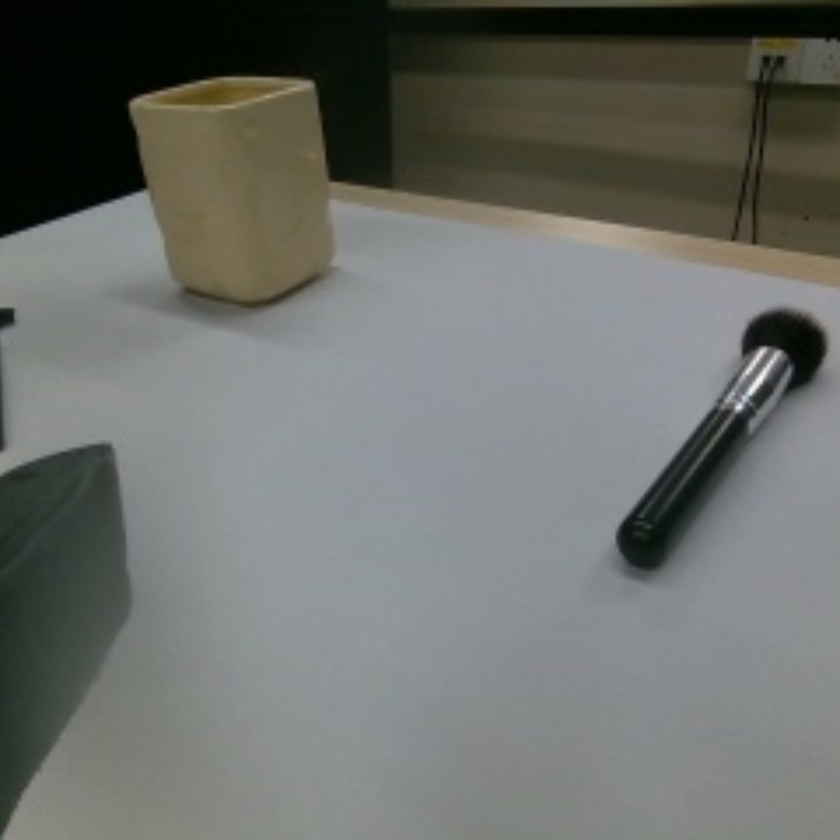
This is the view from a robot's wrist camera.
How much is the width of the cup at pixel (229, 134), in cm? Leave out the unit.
9.7

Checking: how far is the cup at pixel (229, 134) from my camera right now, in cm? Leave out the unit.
37.7

